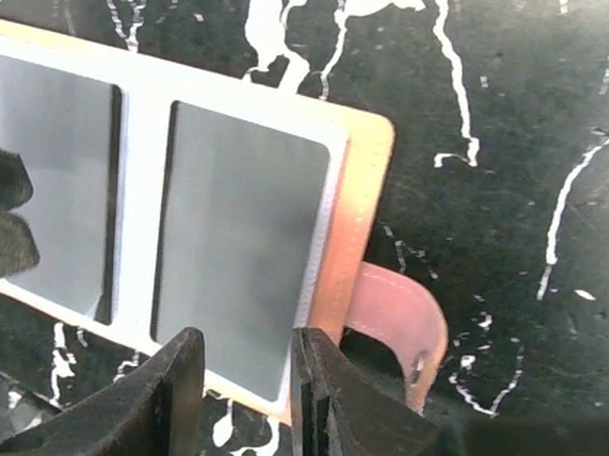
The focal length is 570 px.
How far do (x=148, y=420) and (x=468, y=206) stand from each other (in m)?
0.10

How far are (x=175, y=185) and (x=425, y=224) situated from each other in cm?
7.5

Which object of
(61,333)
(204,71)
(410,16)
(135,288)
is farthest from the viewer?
(61,333)

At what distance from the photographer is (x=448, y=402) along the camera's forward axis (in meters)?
0.17

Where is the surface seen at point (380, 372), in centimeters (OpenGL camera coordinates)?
(2.3, -4.4, -17.2)

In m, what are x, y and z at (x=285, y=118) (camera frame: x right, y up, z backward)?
(-0.005, 0.029, -0.157)

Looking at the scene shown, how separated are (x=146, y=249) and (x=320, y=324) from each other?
0.06 metres

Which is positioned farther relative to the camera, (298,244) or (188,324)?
(188,324)

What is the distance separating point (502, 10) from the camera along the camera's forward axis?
0.14 meters

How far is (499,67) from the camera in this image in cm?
14.0

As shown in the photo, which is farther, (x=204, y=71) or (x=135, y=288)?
(x=135, y=288)

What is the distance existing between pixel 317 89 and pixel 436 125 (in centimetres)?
3.3

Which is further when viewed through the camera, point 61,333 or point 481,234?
point 61,333

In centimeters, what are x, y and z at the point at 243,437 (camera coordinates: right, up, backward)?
(-2.2, -7.7, -20.4)

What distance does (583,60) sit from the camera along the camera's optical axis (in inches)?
5.23

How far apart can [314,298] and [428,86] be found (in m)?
0.07

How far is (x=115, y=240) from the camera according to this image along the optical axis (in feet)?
0.63

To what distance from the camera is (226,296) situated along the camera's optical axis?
0.18 meters

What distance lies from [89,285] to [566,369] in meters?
0.16

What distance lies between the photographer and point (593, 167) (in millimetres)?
138

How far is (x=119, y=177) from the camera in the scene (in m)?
0.18

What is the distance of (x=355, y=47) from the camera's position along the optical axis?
0.496 ft

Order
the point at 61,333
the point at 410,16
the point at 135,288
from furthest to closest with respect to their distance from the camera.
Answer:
the point at 61,333
the point at 135,288
the point at 410,16
